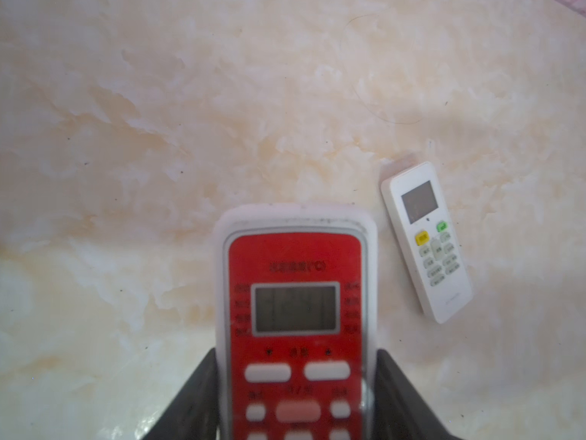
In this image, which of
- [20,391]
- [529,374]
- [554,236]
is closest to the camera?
[20,391]

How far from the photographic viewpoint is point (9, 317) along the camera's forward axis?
0.141m

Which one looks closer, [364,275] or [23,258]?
[364,275]

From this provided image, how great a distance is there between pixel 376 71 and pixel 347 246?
0.692 ft

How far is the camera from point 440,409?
0.807ft

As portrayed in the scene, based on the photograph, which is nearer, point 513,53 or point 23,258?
point 23,258

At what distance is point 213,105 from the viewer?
18.1 cm

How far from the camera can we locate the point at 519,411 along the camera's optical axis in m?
0.287

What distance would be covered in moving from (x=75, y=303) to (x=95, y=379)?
44 millimetres

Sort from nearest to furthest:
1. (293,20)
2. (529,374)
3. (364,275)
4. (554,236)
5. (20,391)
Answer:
(364,275), (20,391), (293,20), (529,374), (554,236)

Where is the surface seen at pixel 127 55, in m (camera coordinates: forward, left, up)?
(0.164, 0.106, 0.098)

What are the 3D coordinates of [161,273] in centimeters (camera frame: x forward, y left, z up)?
(16.7, 8.5, -3.2)

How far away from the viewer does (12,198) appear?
0.470ft

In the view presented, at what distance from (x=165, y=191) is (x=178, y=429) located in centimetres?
13.8

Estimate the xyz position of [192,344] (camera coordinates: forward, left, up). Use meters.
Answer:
(0.172, 0.067, -0.078)

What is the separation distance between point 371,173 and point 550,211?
276 mm

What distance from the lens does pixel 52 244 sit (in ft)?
0.487

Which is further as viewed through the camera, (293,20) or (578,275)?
(578,275)

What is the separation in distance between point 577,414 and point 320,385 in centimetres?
47.4

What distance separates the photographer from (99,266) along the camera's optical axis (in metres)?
0.156

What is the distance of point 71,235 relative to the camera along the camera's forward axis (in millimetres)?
152

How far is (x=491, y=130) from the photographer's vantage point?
0.933ft

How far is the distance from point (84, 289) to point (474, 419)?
36.4cm
